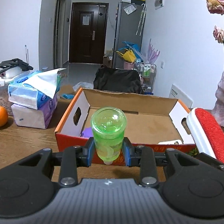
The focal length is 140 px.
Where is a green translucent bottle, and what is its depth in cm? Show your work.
Position in the image: (109, 131)
Edge pixels: (93, 138), (124, 132)
Span in pixels = √((124 - 93)² + (138 - 132)²) = 32 px
Physical span ≈ 2.8 cm
Distance from the camera = focal length × physical span / span in pixels = 140 × 2.8 / 32 = 12.2 cm
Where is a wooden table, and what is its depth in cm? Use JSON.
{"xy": [7, 146], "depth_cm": 25.7}
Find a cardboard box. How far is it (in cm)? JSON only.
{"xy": [128, 101], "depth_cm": 43.4}
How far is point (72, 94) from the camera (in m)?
1.758
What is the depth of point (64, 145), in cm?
23.7
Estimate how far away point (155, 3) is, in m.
1.670
